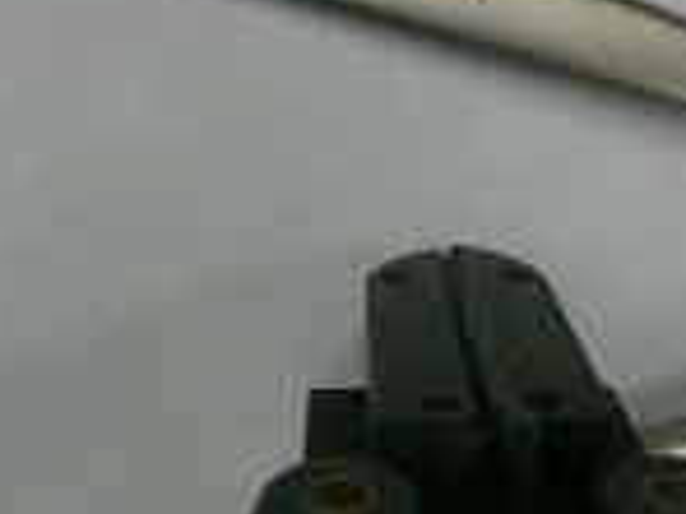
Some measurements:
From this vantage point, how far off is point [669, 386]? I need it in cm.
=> around 11.2 cm
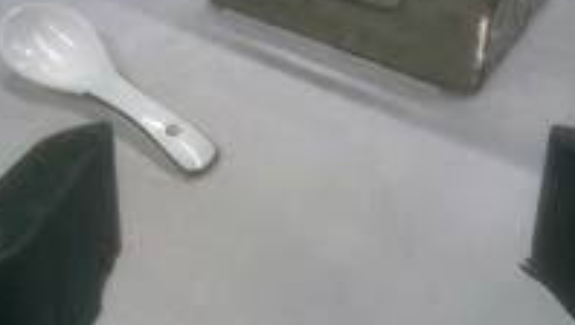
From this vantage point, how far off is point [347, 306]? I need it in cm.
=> around 20.6 cm
